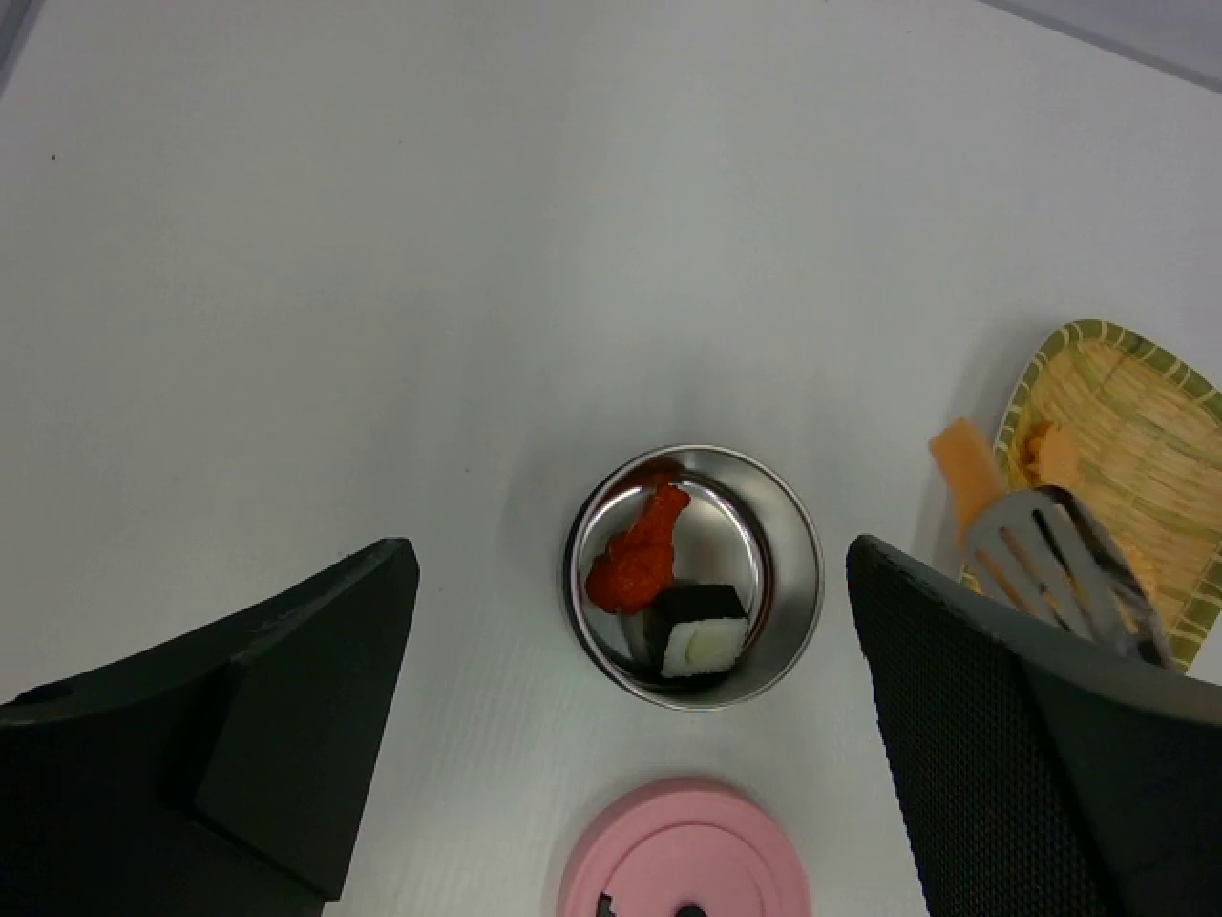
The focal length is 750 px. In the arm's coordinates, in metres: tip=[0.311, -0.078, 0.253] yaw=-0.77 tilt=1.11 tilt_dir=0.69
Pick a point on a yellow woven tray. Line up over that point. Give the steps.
Yellow woven tray: pixel (1142, 415)
Spot straight below the gripper: (525, 599)
Gap right in the image ≈ 0.369 m
Gap up in the image ≈ 0.113 m
Image right, in the arm's axes = (cos(yaw), sin(yaw)) = (cos(-0.77), sin(-0.77)) = (0.718, -0.696)
Image up, in the arm's axes = (-sin(yaw), cos(yaw)) = (0.696, 0.718)
Move = gap right * image right + gap up * image up = 0.369 * (0.718, -0.696) + 0.113 * (0.696, 0.718) = (0.344, -0.176) m
New position = tip + move = (0.311, -0.078) + (0.344, -0.176) = (0.655, -0.254) m
Distance to move = sqrt(0.344^2 + (-0.176)^2) = 0.386 m
Already lined up (within 0.02 m)? 0.386 >= 0.02, so no
